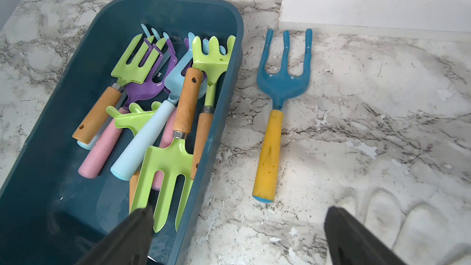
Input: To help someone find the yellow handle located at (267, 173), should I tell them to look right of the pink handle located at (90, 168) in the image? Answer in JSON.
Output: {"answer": "yes"}
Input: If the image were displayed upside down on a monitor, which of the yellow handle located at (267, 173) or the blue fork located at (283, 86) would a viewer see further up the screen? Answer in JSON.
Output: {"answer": "the yellow handle"}
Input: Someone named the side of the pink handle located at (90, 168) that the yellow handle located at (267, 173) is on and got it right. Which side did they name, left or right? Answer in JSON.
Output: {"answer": "right"}
